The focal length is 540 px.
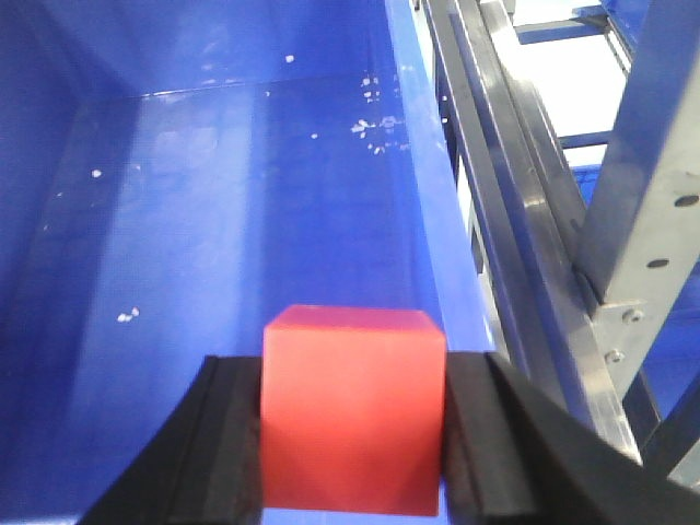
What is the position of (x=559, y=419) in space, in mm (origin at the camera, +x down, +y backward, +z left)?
(27, -84, -32)

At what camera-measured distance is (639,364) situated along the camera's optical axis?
0.400m

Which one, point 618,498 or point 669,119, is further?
point 669,119

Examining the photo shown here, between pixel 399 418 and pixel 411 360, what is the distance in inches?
0.42

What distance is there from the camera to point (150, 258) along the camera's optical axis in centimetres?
44.7

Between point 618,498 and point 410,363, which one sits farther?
point 410,363

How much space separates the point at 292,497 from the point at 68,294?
15.53 inches

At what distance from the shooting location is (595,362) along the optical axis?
1.147ft

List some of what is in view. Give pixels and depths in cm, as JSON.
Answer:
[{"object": "red block", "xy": [352, 426], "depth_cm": 9.8}]

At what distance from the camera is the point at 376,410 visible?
0.320ft

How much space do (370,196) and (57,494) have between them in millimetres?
310

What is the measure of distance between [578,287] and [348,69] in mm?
323

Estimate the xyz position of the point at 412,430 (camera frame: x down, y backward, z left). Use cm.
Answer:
(3.4, -9.8, -1.1)

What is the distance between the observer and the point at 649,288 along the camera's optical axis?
33.7 cm

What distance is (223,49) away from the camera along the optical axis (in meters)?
0.541

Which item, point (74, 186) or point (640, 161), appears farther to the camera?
point (74, 186)

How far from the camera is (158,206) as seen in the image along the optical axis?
1.575ft

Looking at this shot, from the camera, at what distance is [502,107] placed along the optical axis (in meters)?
0.534
